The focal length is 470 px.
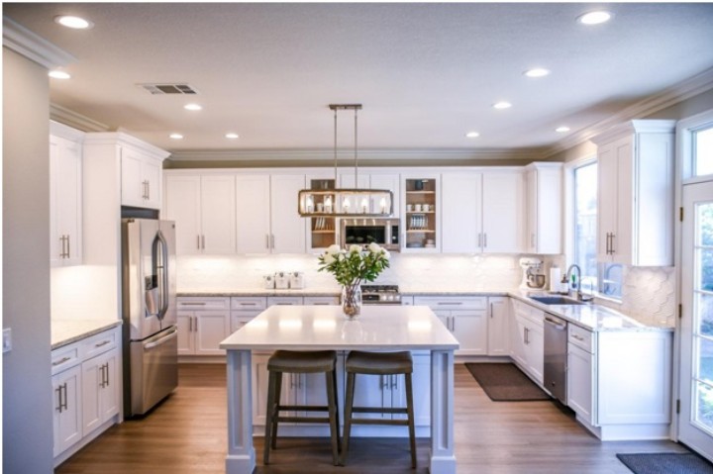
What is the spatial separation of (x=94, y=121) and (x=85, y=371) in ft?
7.84

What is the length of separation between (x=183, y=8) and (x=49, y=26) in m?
0.78

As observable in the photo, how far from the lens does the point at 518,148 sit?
6102 mm

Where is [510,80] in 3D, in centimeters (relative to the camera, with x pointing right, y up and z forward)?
(109, 111, 334)

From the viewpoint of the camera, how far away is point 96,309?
13.0 ft

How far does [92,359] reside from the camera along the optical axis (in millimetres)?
3596

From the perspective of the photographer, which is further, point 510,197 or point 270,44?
point 510,197

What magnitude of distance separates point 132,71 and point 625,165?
3.68 metres

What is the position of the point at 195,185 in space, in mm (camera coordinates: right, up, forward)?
(-2067, 661, 6047)

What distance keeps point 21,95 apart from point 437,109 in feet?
9.85

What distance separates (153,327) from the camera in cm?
424

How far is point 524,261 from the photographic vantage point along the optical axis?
611cm

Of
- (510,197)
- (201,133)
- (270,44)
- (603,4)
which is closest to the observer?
(603,4)

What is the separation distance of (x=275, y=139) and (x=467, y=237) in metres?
2.67

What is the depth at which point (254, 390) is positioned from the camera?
11.8ft

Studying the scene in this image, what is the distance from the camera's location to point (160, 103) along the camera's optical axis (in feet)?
12.8

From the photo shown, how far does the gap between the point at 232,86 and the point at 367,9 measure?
153 centimetres

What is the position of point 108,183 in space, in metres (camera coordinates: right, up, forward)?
(-2.08, 0.45, 3.94)

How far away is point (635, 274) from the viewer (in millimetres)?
4059

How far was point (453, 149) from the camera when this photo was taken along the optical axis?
243 inches

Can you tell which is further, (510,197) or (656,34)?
(510,197)

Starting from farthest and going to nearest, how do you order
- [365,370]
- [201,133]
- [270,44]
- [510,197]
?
[510,197] → [201,133] → [365,370] → [270,44]
